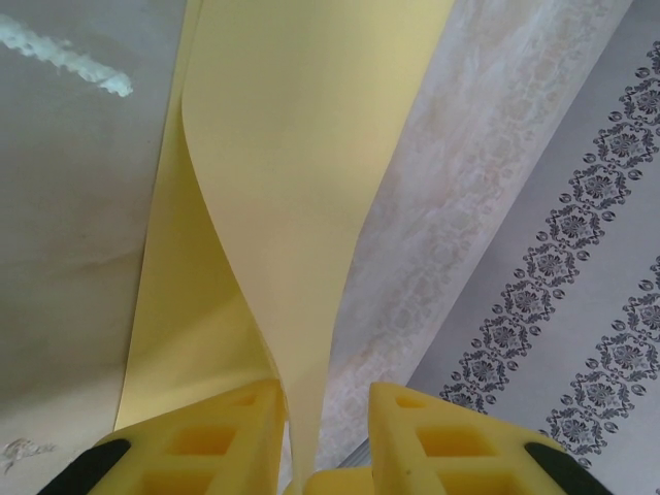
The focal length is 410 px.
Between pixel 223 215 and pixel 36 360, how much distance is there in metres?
0.047

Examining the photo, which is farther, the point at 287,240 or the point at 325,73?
the point at 287,240

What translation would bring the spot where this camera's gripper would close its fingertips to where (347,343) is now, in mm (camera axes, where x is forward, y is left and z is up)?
(139, -13, -19)

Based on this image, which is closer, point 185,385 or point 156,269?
point 156,269

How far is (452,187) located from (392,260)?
0.206 ft

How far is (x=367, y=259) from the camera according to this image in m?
0.190

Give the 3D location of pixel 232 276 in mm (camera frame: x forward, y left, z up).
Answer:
(112, 25, -7)

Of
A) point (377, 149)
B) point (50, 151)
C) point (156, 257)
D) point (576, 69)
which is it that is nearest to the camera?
point (50, 151)

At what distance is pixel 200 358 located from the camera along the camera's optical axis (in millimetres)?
119

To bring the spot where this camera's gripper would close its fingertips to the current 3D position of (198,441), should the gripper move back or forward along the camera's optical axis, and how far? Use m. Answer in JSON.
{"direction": "back", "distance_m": 0.022}

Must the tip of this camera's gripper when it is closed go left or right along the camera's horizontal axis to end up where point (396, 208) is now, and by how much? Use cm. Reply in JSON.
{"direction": "right", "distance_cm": 3.3}

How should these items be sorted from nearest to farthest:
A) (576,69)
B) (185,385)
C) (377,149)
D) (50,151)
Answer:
(50,151) < (185,385) < (377,149) < (576,69)

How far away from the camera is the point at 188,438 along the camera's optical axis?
0.071m

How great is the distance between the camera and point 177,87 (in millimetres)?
72

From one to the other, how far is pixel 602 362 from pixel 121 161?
0.630 meters

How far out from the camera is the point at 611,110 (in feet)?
1.728

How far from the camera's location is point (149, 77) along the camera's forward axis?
0.221 feet

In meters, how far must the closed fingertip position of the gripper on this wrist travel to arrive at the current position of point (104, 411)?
0.056

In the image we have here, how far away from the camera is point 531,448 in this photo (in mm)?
62

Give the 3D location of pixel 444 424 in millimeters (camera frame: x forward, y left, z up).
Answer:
(70, -21, -30)

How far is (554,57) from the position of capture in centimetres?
28.3

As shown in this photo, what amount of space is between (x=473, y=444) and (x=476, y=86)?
0.561ft

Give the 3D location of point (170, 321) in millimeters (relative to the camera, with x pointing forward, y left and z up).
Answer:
(101, 38, -18)

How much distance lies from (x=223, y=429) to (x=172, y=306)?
3.9 centimetres

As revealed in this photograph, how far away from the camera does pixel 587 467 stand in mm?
531

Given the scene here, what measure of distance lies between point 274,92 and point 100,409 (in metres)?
0.087

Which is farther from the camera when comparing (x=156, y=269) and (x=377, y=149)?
(x=377, y=149)
